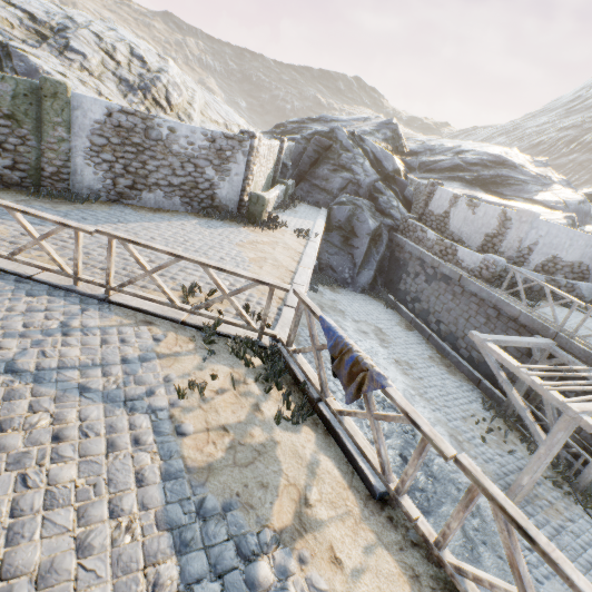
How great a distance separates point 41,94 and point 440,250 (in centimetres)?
1612

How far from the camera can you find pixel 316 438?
4.79 meters

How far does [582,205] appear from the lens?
84.3 feet

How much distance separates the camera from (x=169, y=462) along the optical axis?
12.9 ft

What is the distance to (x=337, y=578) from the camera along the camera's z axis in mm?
3336

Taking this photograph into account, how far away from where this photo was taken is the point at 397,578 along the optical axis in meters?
3.47

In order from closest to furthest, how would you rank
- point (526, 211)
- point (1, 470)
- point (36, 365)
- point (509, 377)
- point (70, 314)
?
1. point (1, 470)
2. point (36, 365)
3. point (70, 314)
4. point (509, 377)
5. point (526, 211)

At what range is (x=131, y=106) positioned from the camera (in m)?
15.8

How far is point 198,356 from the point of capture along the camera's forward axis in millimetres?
5714

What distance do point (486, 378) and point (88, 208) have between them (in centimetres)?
1490

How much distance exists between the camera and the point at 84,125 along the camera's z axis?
10499 millimetres

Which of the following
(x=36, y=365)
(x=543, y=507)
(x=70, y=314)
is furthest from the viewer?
(x=543, y=507)

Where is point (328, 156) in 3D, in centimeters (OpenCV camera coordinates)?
(203, -864, 2181)

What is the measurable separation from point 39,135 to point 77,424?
988 centimetres

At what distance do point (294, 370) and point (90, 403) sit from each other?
2.86m

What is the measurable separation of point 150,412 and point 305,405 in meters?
2.06

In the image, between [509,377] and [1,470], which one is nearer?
[1,470]

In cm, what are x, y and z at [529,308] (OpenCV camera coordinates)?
(823, 44, 1252)

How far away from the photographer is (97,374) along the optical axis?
4824 mm

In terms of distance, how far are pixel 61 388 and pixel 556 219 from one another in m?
22.6

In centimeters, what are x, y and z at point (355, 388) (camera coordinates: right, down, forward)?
(75, 117, 451)

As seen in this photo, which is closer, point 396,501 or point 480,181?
point 396,501

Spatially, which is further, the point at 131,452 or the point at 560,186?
the point at 560,186
